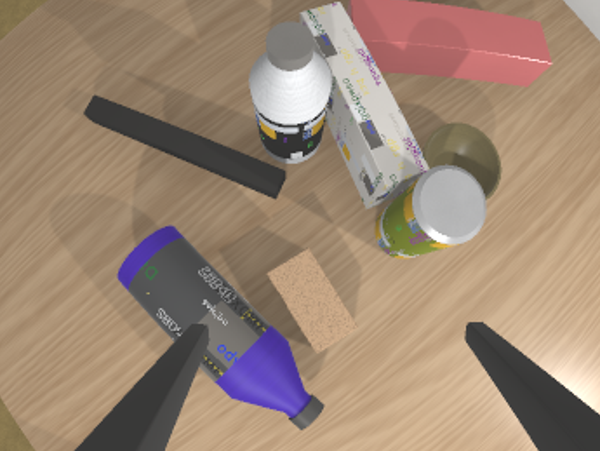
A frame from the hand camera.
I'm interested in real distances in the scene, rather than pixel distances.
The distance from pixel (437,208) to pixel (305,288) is 13.9 cm.
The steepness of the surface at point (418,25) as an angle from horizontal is 0°.
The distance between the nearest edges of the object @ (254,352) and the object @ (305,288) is 1.4 cm.
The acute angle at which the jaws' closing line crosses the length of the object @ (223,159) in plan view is 23°.
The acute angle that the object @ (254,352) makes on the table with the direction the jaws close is 44°.
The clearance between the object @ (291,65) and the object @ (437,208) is 8.5 cm.
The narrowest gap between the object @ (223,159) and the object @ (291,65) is 1.2 cm.
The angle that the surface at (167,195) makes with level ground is 0°.
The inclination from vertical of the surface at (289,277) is 90°.
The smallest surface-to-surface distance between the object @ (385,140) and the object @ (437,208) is 0.5 cm.
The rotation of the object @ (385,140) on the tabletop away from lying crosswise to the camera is 67°.
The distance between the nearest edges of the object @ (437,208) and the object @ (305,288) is 5.9 cm.
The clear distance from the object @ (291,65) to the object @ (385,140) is 0.8 cm.
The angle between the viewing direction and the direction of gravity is 9°.
